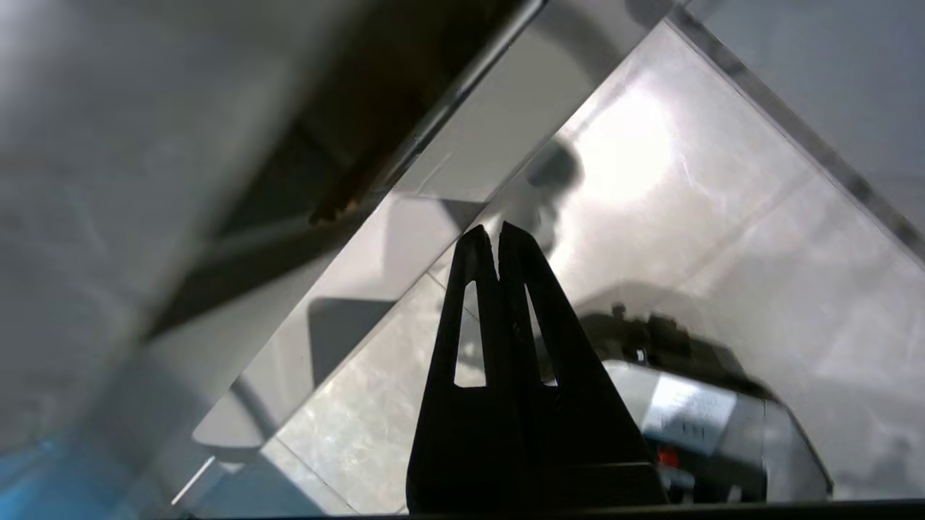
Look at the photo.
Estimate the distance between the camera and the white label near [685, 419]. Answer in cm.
65.9 cm
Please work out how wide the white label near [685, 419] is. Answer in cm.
10.6 cm
